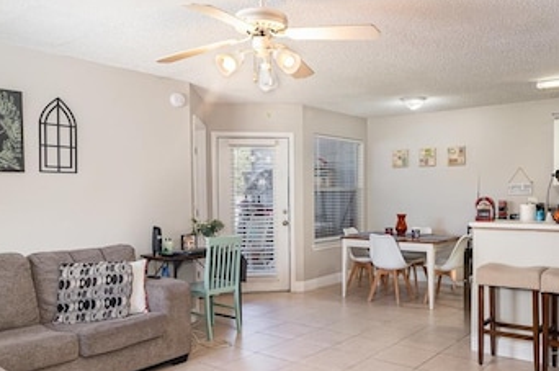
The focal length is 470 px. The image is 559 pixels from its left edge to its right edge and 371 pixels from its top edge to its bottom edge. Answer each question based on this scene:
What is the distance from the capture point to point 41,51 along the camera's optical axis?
13.6 ft

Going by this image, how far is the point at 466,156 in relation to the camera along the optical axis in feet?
21.3

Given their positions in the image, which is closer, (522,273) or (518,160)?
(522,273)

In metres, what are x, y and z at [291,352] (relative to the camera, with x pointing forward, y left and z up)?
(3.99, -0.12, -1.43)

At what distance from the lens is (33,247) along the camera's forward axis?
4.07 m

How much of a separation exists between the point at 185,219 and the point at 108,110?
1332 millimetres

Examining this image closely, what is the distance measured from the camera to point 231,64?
2922mm

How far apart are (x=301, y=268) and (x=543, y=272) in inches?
141

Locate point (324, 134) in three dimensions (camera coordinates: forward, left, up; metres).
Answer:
(6.79, -0.67, 0.71)

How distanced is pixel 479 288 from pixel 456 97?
294cm

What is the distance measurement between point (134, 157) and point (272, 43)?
8.02ft

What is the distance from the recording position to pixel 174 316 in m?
3.73

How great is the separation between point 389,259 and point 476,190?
6.25ft

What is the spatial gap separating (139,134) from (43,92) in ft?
2.93

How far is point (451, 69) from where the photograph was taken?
4457 millimetres

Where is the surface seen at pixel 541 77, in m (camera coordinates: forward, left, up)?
(4.69, -2.72, 1.11)

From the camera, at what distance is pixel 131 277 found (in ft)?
12.4

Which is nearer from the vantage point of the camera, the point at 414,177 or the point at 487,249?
the point at 487,249

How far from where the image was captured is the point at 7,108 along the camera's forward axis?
13.0 ft

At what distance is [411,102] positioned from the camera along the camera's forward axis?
588 centimetres

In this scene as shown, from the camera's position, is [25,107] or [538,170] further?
[538,170]

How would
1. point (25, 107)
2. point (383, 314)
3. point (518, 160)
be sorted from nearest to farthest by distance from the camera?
point (25, 107)
point (383, 314)
point (518, 160)

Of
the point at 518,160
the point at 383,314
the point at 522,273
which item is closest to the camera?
the point at 522,273
